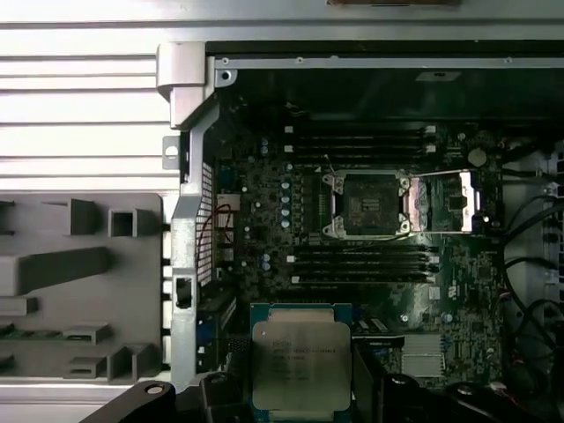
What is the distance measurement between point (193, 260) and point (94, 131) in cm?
27.3

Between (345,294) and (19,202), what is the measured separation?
386 millimetres

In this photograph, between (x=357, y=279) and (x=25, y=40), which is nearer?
(x=357, y=279)

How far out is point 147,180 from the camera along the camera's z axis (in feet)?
1.328

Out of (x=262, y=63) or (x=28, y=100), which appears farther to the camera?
(x=28, y=100)

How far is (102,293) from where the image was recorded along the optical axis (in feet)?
1.295

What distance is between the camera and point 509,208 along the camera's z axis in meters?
0.385

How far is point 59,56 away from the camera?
412 millimetres

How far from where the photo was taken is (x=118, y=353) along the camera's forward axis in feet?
1.191

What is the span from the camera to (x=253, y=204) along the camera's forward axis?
37.6 centimetres

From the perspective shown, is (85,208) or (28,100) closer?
(85,208)

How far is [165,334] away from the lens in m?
0.398

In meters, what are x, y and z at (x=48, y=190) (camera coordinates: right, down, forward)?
(-0.273, -0.029, 0.407)

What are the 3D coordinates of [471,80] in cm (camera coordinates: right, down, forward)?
(15.1, -10.6, 27.4)

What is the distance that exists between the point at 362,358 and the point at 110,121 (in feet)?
1.295

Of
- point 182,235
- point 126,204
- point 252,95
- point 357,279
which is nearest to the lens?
point 182,235

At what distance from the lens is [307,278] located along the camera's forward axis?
0.373 metres

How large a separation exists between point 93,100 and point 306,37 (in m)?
0.260

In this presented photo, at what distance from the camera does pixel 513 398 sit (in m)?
0.354

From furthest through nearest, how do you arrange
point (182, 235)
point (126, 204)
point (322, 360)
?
point (126, 204) → point (182, 235) → point (322, 360)

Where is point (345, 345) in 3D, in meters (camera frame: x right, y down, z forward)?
(0.028, 0.056, 0.149)

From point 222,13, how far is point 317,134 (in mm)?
187

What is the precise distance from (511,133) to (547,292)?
0.180 meters
